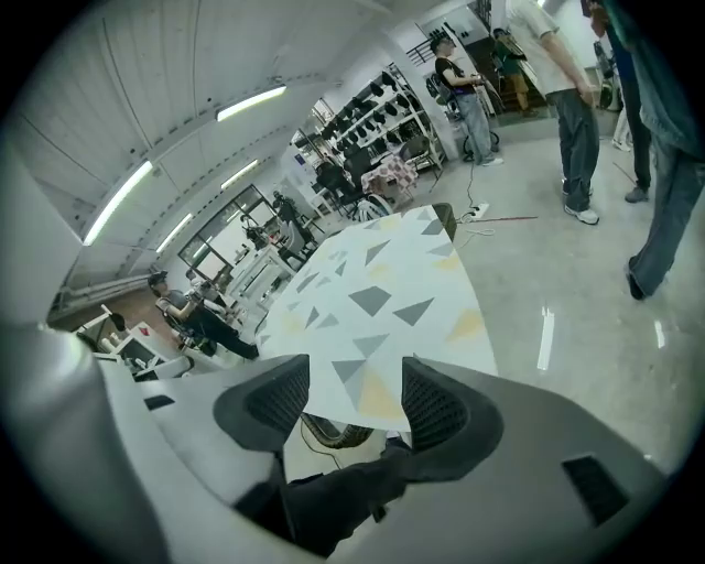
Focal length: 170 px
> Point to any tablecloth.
(380,286)
